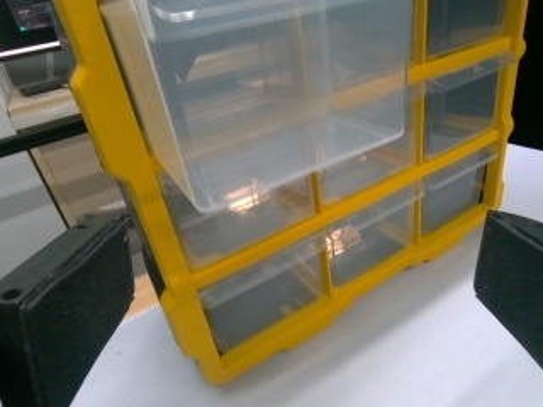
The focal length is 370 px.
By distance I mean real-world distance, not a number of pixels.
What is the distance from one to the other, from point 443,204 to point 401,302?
0.410ft

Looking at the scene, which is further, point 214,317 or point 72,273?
point 214,317

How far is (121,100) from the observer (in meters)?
0.193

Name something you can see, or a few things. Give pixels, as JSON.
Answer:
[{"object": "pulled-out drawer", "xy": [270, 94]}]

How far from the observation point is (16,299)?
5.4 cm

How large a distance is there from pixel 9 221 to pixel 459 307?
138.8 centimetres

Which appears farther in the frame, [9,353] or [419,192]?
[419,192]

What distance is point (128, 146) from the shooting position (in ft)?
0.668

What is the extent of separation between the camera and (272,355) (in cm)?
34.1

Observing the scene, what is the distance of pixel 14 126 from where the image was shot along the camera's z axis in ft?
3.726

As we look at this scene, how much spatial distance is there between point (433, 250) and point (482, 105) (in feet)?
0.523

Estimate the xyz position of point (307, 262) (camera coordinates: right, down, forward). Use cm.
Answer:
(3.2, 5.2, 33.1)

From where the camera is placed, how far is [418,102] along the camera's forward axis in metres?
0.326

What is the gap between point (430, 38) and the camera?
0.313 meters

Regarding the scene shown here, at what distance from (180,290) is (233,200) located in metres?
0.123

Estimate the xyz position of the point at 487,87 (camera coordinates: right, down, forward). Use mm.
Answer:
(220, -118, 375)

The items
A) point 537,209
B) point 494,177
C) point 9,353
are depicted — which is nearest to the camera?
point 9,353

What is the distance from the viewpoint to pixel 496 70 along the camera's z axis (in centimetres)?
35.5
